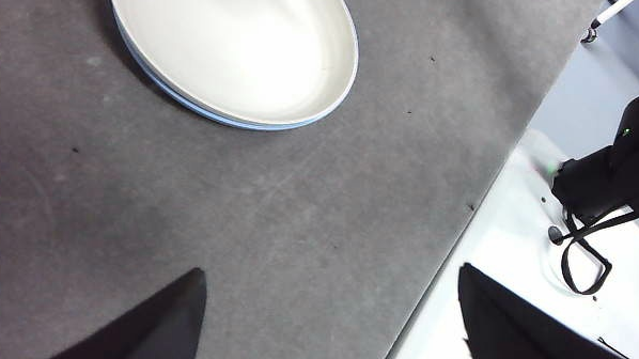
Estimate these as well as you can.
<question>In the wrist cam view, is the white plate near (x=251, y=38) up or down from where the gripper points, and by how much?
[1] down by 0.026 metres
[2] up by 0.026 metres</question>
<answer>[2] up by 0.026 metres</answer>
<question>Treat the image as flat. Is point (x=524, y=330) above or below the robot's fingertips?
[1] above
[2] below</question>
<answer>[2] below</answer>
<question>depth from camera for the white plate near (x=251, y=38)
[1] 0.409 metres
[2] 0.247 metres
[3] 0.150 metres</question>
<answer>[1] 0.409 metres</answer>
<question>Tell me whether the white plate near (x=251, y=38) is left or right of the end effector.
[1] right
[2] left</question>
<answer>[2] left</answer>
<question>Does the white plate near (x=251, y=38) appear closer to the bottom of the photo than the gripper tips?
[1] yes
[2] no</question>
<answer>[2] no</answer>
